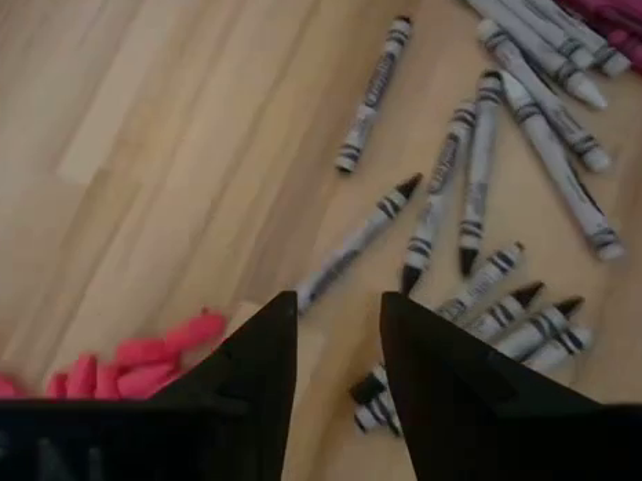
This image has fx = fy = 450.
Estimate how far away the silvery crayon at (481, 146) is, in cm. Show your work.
True span ≈ 9.2 cm
Edges: (464, 276), (492, 71)
Apparent span = √((492 - 464)² + (276 - 71)²) = 207 px
Depth = focal length · true span / apparent span = 450 · 9.2 / 207 = 20.0 cm
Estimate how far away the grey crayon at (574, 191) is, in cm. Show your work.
True span ≈ 8.8 cm
Edges: (503, 77), (615, 258)
Apparent span = √((615 - 503)² + (258 - 77)²) = 213 px
Depth = focal length · true span / apparent span = 450 · 8.8 / 213 = 18.6 cm
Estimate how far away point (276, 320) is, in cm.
8.6
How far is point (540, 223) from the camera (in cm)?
18.4
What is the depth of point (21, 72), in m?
0.244
